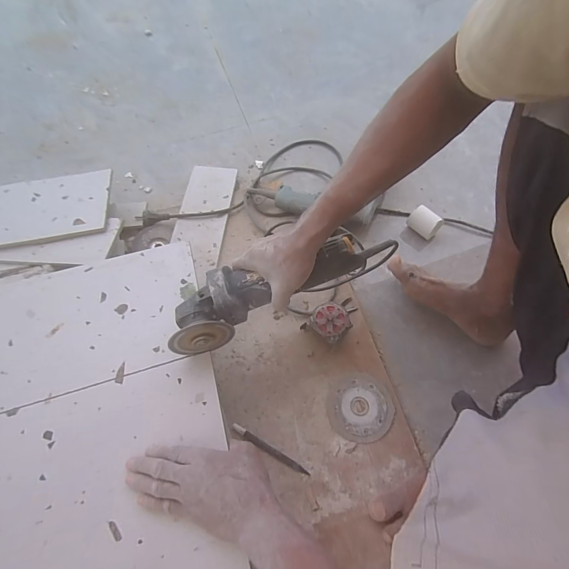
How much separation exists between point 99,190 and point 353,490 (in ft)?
2.209

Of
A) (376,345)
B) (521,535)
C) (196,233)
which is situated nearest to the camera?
(521,535)

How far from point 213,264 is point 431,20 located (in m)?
1.050

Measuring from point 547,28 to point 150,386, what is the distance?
0.526 metres

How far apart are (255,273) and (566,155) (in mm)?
345

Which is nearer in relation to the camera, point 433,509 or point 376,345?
point 433,509

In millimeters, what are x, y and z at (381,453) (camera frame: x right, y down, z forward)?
(146, 253, 514)

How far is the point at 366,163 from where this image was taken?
0.383 meters

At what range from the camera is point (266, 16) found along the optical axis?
109.9cm

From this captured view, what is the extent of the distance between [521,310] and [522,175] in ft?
0.586

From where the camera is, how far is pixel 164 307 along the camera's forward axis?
52.1cm

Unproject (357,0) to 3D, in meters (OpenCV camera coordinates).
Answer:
(0.242, -0.943, 1.140)

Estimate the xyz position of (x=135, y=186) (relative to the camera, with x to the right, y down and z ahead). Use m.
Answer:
(-0.343, -0.226, 0.789)

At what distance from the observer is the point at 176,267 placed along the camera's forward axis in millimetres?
550

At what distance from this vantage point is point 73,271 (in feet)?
1.827

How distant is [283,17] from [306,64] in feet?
0.813

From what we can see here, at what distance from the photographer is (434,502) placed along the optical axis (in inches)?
7.50

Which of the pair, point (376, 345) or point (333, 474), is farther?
point (376, 345)

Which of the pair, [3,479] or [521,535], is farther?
[3,479]

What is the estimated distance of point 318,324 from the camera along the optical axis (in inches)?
22.50

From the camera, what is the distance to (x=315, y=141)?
0.841 m

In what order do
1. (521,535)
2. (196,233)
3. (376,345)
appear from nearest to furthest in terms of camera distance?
(521,535) → (376,345) → (196,233)

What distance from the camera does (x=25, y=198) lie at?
0.650 metres
